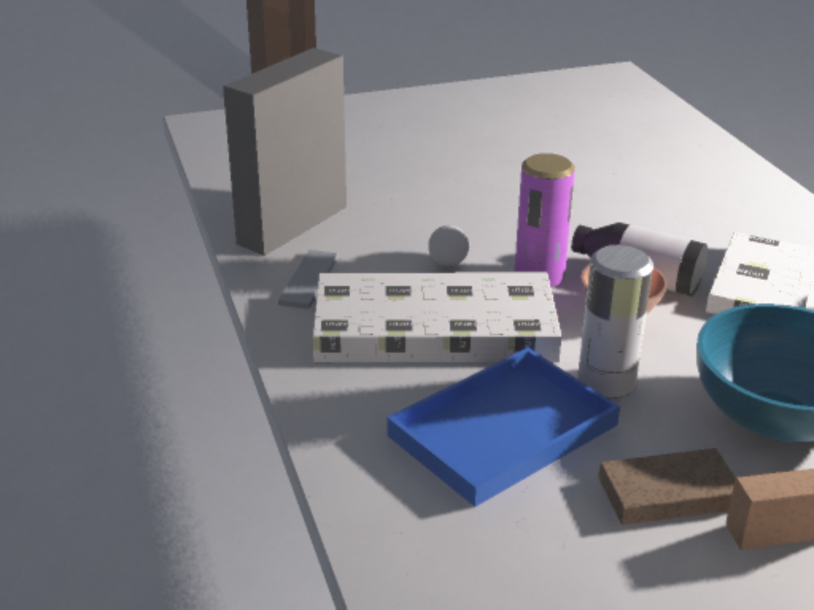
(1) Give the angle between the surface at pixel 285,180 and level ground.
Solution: 90°.
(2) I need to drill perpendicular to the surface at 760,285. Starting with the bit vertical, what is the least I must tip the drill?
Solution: 0°.
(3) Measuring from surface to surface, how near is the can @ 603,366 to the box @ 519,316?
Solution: 0.025 meters.
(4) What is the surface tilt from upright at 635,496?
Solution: 90°.
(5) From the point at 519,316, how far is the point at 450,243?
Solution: 0.145 meters.
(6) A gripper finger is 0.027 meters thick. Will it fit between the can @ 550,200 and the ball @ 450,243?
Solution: Yes.
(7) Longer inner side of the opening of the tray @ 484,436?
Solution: 0.158 meters.
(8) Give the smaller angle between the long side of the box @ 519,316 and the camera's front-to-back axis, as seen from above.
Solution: 89°.
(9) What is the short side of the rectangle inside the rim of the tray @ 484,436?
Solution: 0.105 meters.
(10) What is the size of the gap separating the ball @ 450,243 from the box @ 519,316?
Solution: 0.047 meters.
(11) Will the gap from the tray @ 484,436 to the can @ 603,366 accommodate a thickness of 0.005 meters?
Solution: Yes.
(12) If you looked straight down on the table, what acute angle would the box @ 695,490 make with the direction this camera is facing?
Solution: 79°.
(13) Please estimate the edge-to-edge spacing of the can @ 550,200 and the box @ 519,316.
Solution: 0.012 meters.
